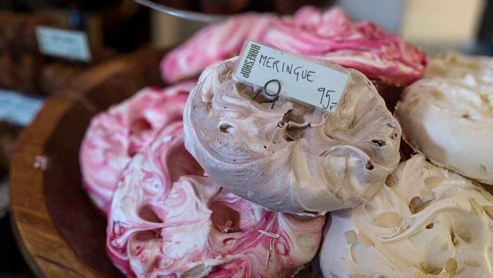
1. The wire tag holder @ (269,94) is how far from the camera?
That's 29.0 centimetres.
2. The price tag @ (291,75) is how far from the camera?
That's 28.6 centimetres.
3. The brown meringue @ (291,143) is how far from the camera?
That's 27.8 centimetres.
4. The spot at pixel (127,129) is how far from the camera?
That's 42.7 centimetres.
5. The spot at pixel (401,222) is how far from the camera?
That's 29.1 centimetres.
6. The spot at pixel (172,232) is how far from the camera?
That's 31.8 centimetres.
